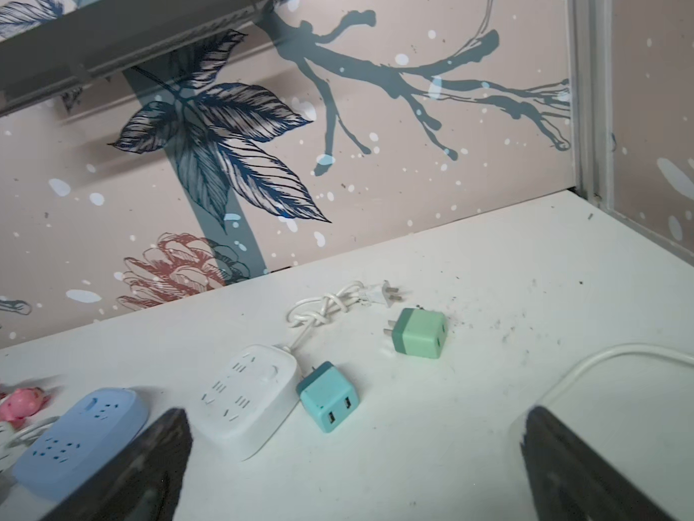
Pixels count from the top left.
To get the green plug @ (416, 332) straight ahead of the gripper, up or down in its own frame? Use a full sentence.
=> For pointing at the green plug @ (416, 332), the required vertical shift in the end effector's frame is down.
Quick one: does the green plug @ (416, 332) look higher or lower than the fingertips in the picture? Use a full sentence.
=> In the picture, the green plug @ (416, 332) appears higher than the fingertips.
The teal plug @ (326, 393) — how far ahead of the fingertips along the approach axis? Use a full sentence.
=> The remaining forward travel before the fingers are even with the teal plug @ (326, 393) is 14.7 cm.
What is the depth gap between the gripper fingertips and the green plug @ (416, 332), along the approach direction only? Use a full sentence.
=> Counting only the direction the gripper points, the green plug @ (416, 332) is ahead of the jaw tips by 19.2 cm.
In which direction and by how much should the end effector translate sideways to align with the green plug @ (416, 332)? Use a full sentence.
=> I need to move sideways to line up with the green plug @ (416, 332), and the move is 6.2 cm to the right.
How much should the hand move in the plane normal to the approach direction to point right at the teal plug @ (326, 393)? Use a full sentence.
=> To line the gripper up with the teal plug @ (326, 393) in its own frame, it should move 2.5 cm to the left and 17.0 cm down.
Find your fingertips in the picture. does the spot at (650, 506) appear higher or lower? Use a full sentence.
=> In the picture, the spot at (650, 506) appears lower than the fingertips.
